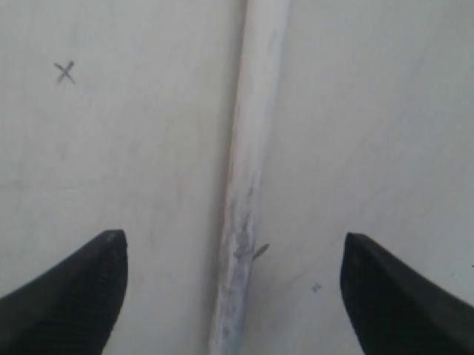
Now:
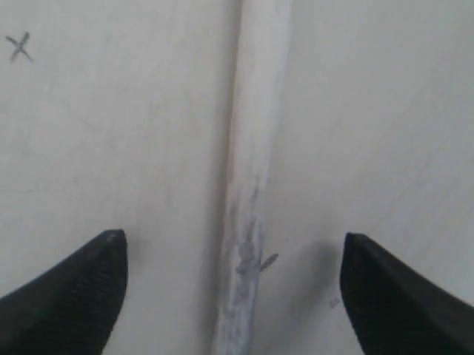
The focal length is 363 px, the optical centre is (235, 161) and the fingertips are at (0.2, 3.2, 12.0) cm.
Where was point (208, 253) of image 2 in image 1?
[210, 241]
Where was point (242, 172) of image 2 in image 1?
[240, 175]
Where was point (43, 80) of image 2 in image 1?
[82, 98]
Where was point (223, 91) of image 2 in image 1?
[225, 110]
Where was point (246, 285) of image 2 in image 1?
[241, 268]
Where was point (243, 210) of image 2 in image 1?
[240, 205]
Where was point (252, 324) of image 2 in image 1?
[246, 302]
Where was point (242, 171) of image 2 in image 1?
[240, 173]
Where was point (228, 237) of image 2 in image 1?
[227, 227]
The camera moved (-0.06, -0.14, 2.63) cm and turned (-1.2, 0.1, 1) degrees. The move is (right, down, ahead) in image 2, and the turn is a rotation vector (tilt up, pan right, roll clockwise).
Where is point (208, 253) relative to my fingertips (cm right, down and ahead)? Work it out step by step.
Same point in image 1: (210, 241)
Lens distortion: small
Corrected for the turn = (210, 241) rotated by (1.2, -0.1, -1) degrees = (211, 233)
Disparity in y = 233 - 253 = -20 px
Pixels from centre = 233 - 161 = 72 px
Depth = (focal length * move down - pixels from centre * move ahead) / disparity = (363 * (-0.14) - 72 * 2.63) / (-20) = (-50.82 - 189.36) / (-20) = -240.18 / (-20) = 12.0 cm
Right of the camera = (x - centre x) * depth / focal length = (208 - 235) * 12.0 / 363 = -0.9 cm
Down from the camera = (y - centre y) * depth / focal length = (253 - 161) * 12.0 / 363 = 3.0 cm
Offset = (right, down, depth) - fingertips = (-0.9, 3.0, 12.0) - (0.2, 3.2, 12.0) = (-1.1, -0.2, 0.0) cm
Would closing now pinch that exact spot? yes
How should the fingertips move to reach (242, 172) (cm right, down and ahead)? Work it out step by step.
Same point in image 1: (240, 175)
Lens distortion: small
Corrected for the turn = (240, 175) rotated by (1.2, -0.1, -1) degrees = (240, 167)
Disparity in y = 167 - 172 = -5 px, too small to triangulate
Depth: about 11.2 cm
Right of the camera = (x - centre x) * depth / focal length = (242 - 235) * 11.2 / 363 = 0.2 cm
Down from the camera = (y - centre y) * depth / focal length = (172 - 161) * 11.2 / 363 = 0.3 cm
Offset = (right, down, depth) - fingertips = (0.2, 0.3, 11.2) - (0.2, 3.2, 12.0) = (0.0, -2.9, -0.8) cm
Would closing now pinch that exact spot? no
